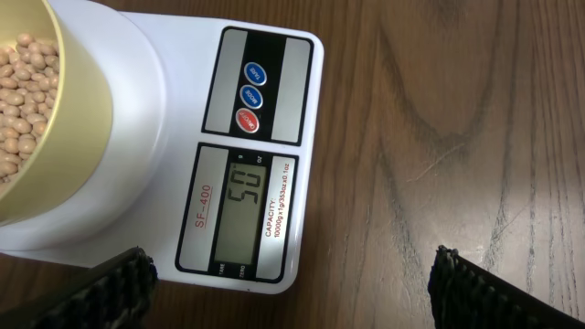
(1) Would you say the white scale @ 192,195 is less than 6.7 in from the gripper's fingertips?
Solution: yes
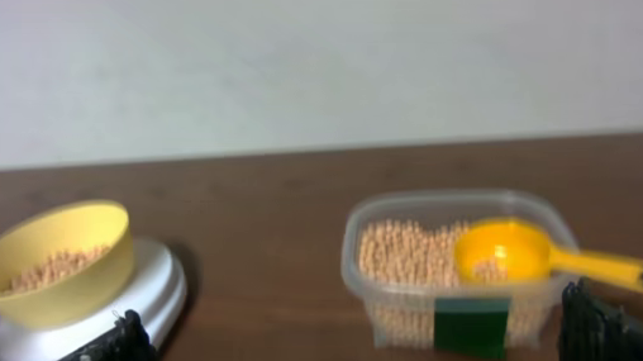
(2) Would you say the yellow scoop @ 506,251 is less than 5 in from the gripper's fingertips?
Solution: no
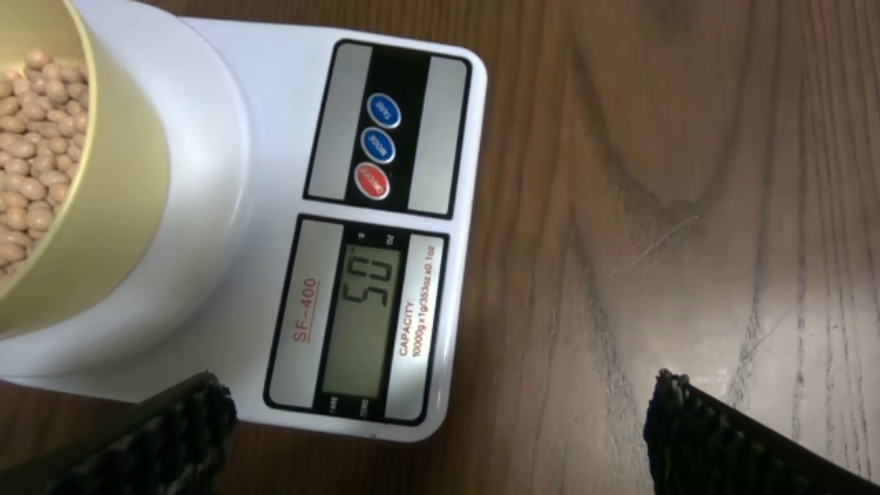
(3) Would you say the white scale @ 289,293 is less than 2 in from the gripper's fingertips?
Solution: no
